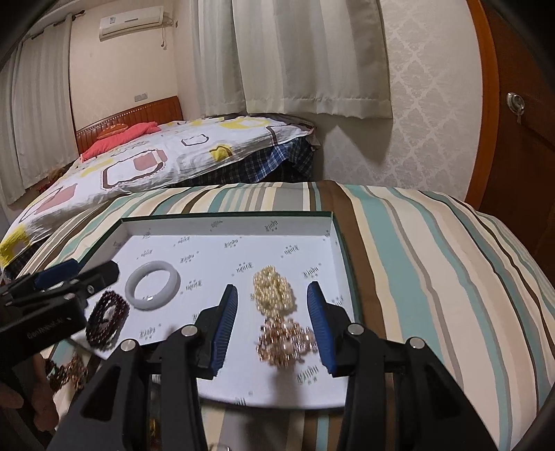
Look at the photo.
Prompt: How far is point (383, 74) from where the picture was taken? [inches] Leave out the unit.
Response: 19.5

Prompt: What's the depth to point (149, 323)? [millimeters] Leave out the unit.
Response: 174

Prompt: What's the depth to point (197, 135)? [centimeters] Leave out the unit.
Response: 81.3

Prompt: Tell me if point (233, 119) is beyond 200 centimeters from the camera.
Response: No.

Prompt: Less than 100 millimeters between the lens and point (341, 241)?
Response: No.

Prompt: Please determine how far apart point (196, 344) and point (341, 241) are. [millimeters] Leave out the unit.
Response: 175

